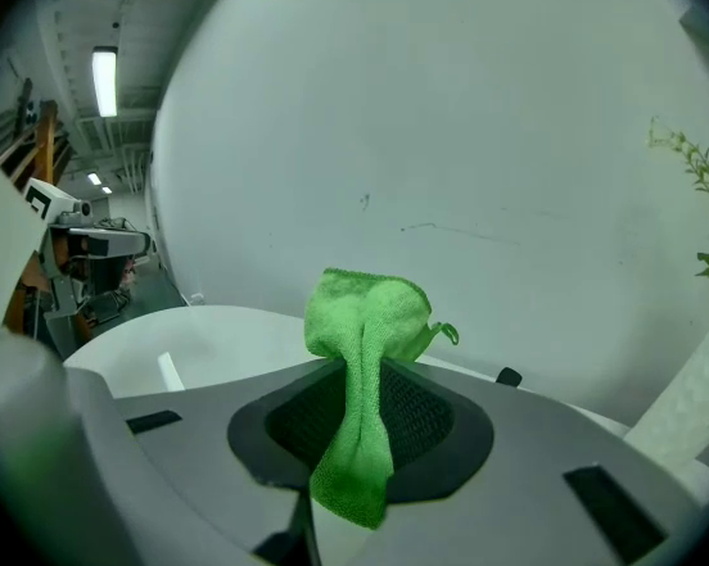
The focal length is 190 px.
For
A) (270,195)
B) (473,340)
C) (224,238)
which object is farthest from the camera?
(224,238)

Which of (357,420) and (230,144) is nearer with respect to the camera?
(357,420)

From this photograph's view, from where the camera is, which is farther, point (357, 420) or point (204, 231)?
point (204, 231)

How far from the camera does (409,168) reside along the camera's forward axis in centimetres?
19.7

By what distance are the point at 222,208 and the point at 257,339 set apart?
43.9 cm

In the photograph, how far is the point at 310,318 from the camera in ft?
0.443

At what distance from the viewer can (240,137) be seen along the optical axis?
1.175 feet

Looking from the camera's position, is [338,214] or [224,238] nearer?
[338,214]

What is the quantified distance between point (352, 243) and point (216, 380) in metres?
0.271

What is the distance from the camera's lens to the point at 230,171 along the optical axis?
42.1cm

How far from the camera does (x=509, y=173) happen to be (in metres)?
0.141

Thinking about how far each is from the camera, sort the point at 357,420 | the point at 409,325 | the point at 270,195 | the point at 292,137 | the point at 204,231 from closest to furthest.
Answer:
the point at 357,420 → the point at 409,325 → the point at 292,137 → the point at 270,195 → the point at 204,231

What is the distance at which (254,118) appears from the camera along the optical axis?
1.024 ft

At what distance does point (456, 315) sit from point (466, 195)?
142mm

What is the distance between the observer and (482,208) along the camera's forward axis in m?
0.169

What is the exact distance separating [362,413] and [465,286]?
0.177m

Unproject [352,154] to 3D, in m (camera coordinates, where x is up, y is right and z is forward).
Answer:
(0.172, -0.004, 0.230)

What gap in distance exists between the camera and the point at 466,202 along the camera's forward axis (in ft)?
0.577

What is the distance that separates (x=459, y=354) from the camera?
23.8 centimetres

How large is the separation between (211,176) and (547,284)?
32.72 inches

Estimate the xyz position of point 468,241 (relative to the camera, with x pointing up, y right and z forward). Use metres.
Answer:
(0.044, 0.125, 0.190)

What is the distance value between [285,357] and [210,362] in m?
0.120

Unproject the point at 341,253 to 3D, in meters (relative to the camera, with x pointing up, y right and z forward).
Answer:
(0.045, -0.021, 0.296)
